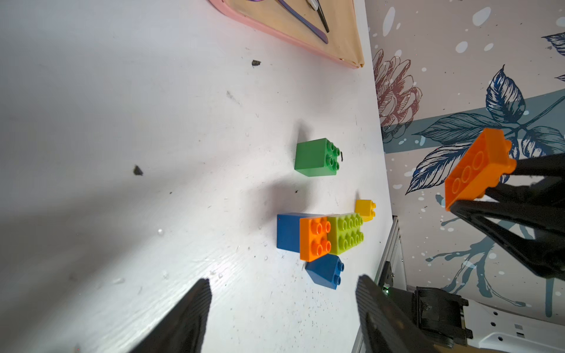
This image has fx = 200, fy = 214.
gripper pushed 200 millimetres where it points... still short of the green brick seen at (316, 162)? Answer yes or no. No
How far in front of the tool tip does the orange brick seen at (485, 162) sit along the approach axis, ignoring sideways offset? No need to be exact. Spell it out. Fifty-eight millimetres
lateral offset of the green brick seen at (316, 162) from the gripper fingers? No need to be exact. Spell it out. Thirty-eight millimetres right
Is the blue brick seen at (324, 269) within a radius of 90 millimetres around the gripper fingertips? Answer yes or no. No
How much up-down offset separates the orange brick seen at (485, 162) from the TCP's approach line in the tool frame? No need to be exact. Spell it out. Thirty-four millimetres up
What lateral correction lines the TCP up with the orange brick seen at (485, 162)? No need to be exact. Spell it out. One hundred thirty-six millimetres right
